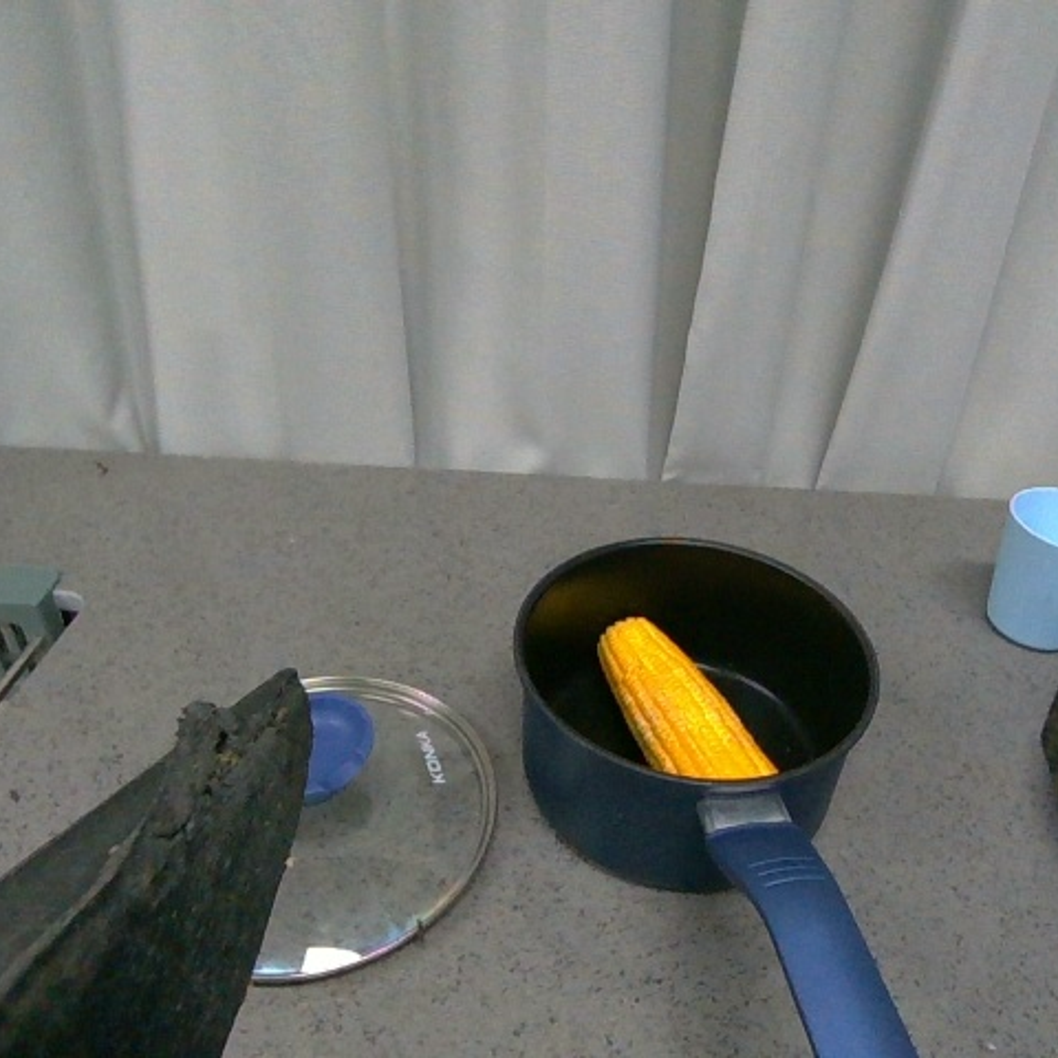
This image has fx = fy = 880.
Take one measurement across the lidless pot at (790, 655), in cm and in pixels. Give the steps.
Real span ≈ 13.0 cm
Edge pixels: (547, 819), (833, 792)
Apparent span = √((833 - 547)² + (819 - 792)²) = 287 px
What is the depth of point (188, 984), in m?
0.07
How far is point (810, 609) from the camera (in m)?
0.46
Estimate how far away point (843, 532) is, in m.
0.67
